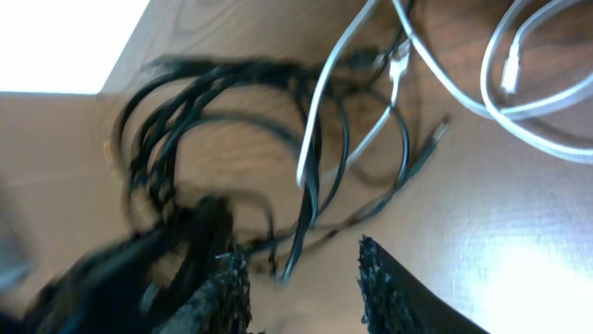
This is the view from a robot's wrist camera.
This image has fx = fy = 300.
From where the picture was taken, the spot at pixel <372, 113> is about 25.3 cm away.
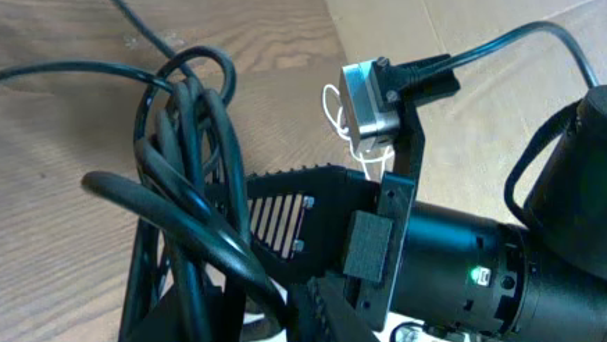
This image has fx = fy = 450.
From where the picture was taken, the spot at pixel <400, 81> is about 23.2 cm away.
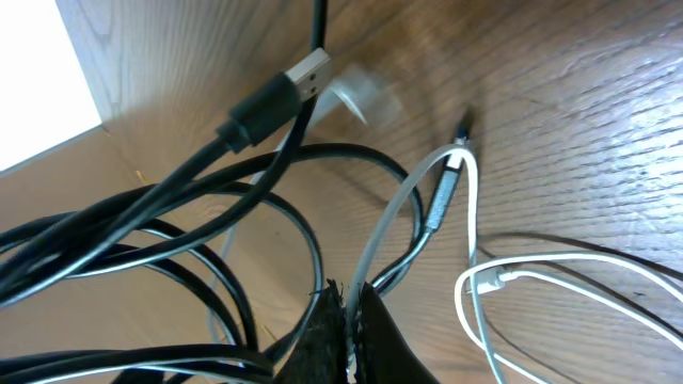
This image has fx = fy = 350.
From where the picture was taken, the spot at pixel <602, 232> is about 11.1 cm away.
